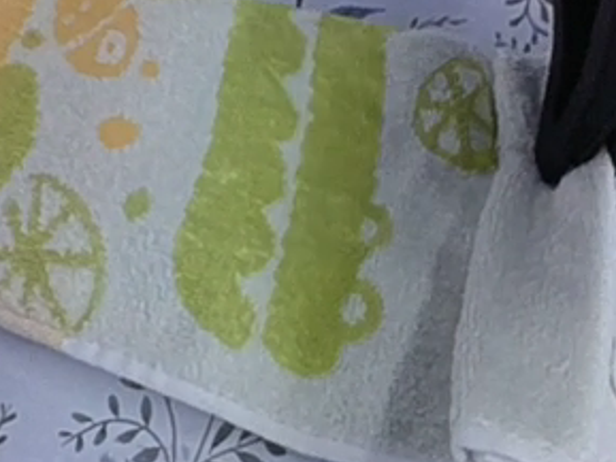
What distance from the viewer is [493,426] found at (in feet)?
0.44

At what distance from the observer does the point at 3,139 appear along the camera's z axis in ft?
0.66

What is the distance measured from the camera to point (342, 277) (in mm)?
179

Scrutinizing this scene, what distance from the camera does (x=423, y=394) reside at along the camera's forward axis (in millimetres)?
164

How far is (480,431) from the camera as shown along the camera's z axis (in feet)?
0.44

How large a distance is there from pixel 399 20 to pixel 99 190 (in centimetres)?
11.5

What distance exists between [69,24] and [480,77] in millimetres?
130

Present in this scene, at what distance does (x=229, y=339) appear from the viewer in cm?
17.4

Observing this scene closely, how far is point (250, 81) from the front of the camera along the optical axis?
0.677 ft

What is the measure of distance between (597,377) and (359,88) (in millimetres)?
105

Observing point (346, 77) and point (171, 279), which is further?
point (346, 77)

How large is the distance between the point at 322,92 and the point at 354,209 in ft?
0.12

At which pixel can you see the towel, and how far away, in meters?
(205,205), 0.189 meters

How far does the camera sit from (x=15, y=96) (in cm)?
20.8

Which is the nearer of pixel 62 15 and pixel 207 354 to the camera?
pixel 207 354

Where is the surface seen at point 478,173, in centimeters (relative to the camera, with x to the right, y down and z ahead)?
(4.5, -1.5, 18.9)

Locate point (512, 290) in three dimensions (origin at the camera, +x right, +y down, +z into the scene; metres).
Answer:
(0.046, 0.013, 0.158)

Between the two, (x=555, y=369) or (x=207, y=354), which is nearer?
(x=555, y=369)
